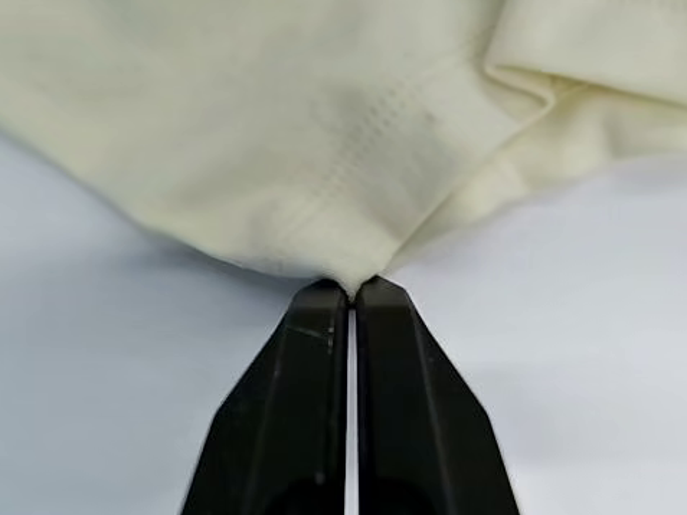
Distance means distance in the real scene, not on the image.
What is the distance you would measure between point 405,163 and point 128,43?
68 millimetres

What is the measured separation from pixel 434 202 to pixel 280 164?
3.4 centimetres

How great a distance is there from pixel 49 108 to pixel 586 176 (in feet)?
0.395

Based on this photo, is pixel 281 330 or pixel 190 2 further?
pixel 190 2

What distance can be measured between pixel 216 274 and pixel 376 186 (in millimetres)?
41

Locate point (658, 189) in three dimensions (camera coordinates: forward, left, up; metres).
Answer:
(0.094, -0.069, 0.015)

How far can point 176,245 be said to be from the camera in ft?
0.328

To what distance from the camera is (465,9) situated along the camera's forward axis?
0.292 feet

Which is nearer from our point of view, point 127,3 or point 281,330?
point 281,330

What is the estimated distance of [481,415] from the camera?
0.060m

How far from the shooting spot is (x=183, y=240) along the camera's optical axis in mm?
99

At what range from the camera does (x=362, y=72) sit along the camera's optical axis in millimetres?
88

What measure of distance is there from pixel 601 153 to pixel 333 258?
0.197ft

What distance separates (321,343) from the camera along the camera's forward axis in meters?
0.071

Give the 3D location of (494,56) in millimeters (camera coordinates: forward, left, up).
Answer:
(85, -30, 39)

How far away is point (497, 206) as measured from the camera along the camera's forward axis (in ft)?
0.302

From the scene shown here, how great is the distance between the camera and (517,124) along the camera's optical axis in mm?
87

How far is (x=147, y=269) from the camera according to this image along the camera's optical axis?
101mm

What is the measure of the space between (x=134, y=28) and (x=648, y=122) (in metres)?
0.111

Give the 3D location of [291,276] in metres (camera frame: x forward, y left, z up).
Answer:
(0.096, 0.011, -0.004)
